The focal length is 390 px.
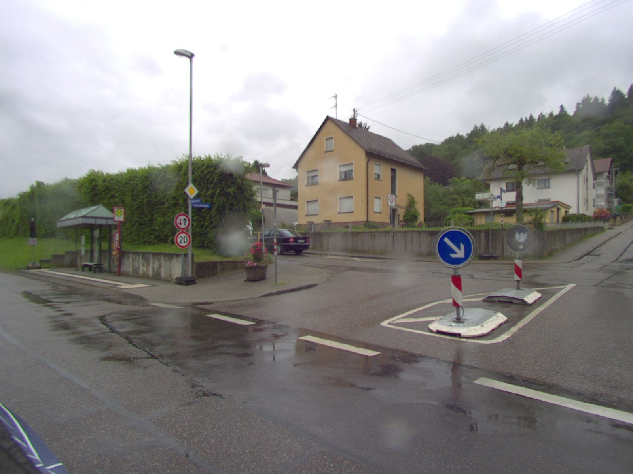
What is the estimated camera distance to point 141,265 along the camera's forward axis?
16.8 m

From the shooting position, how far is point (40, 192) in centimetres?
3337

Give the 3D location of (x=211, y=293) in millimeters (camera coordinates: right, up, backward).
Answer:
(-3126, -1624, -11887)

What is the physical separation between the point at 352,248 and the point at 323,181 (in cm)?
1353

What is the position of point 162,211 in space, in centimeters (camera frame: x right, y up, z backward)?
(-772, 124, -2014)

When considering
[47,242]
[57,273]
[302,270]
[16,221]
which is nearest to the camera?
[302,270]

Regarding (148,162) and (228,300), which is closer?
(228,300)

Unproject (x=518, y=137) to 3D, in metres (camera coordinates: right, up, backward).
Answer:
(3.06, 1.47, -5.82)

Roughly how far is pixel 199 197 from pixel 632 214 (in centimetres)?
6567

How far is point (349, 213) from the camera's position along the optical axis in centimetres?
3295

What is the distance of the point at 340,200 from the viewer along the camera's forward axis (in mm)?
33981

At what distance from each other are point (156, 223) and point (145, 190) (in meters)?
1.77

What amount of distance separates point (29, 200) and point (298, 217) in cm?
2330

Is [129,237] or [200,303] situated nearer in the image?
[200,303]

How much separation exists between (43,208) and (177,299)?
28.2m

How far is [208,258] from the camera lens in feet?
50.2

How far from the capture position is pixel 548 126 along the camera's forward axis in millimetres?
5575

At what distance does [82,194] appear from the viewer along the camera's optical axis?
26204mm

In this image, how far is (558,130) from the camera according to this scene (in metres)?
5.50

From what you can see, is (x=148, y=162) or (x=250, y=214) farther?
(x=148, y=162)

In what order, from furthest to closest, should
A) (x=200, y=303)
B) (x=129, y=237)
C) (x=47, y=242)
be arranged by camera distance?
(x=47, y=242), (x=129, y=237), (x=200, y=303)

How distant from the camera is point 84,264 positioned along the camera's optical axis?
929 inches

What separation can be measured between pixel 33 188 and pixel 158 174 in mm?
22847
